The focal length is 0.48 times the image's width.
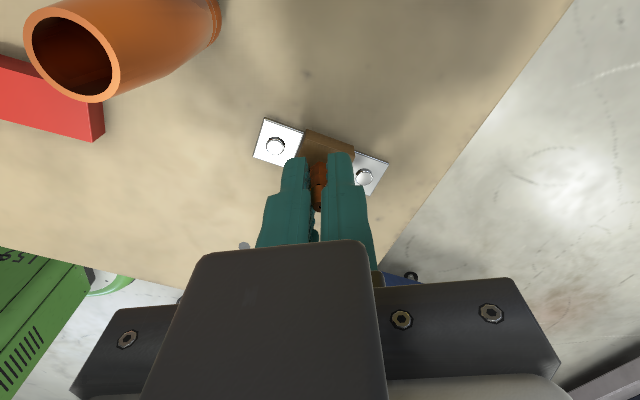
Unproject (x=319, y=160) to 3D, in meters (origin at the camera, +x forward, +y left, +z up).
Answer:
(0.162, 0.000, 0.020)

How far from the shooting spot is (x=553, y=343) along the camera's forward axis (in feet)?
6.120

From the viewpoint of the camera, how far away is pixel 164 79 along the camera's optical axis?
151 millimetres

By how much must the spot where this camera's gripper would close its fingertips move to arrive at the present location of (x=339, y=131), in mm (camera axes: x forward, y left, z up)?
(7, -10, 25)

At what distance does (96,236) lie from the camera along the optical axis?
0.702 feet

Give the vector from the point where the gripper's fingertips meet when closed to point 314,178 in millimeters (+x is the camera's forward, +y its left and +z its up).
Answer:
(-8, 3, 0)

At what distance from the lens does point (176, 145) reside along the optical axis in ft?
0.564

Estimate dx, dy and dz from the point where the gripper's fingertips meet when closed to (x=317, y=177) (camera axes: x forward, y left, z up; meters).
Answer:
(-0.009, 0.002, 0.000)

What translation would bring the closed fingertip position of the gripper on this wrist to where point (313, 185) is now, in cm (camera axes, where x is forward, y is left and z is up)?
(-1.2, 0.3, -0.4)

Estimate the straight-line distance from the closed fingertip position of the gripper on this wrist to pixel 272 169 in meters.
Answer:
0.036

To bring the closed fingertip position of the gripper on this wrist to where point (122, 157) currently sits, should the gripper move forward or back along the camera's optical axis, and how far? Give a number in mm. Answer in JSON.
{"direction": "forward", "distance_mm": 19}

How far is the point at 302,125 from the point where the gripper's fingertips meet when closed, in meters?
0.030

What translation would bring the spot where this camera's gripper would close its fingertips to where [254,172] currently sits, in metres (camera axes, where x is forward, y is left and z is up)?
(0.023, 0.038, 0.005)

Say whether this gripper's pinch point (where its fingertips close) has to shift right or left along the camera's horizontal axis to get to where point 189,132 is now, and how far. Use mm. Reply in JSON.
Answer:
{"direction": "left", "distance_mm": 69}

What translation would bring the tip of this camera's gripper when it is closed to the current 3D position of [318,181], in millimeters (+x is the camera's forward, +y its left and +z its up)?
(-13, 1, -2)

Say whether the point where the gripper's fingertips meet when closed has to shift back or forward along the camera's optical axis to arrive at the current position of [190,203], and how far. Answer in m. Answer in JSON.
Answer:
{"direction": "forward", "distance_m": 0.038}

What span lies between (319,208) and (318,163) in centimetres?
2.9

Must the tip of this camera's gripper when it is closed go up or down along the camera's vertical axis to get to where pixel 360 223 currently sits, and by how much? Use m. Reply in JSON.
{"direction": "down", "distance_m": 0.018}
